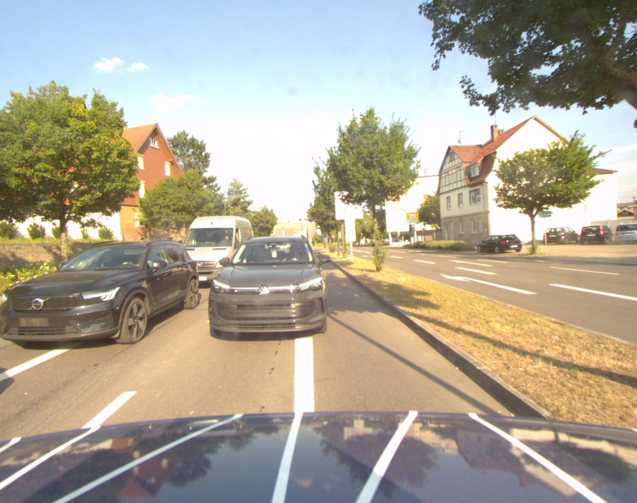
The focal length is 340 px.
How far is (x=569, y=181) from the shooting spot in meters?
20.5

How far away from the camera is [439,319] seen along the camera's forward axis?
249 inches

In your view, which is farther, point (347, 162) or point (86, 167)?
point (86, 167)

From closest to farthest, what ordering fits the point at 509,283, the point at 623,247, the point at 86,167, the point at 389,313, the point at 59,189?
the point at 389,313 < the point at 509,283 < the point at 59,189 < the point at 86,167 < the point at 623,247

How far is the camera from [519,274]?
14.0 m

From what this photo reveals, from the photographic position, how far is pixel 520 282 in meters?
11.7

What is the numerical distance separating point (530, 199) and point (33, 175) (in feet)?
88.1

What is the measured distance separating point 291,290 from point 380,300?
13.2ft

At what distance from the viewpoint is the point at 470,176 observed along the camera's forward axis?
36889 millimetres

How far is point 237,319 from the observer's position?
4825mm

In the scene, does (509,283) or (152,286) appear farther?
(509,283)

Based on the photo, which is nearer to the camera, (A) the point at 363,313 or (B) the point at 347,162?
(A) the point at 363,313

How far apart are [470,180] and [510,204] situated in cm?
1210

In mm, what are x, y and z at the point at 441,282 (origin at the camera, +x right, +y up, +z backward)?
(4183, -1066, -11978)

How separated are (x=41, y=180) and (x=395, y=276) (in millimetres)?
15979

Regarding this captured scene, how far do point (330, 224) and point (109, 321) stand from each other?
29483mm

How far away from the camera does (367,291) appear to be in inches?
386

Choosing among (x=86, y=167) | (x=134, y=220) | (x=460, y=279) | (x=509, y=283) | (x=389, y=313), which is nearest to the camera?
(x=389, y=313)

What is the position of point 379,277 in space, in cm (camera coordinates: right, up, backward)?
(221, -97, -1282)

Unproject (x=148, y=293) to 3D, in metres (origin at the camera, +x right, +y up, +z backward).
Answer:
(-2.93, -0.71, -5.65)

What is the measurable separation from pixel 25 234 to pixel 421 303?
2811 centimetres

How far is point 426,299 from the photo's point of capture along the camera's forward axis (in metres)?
8.34

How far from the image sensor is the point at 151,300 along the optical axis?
5.74m
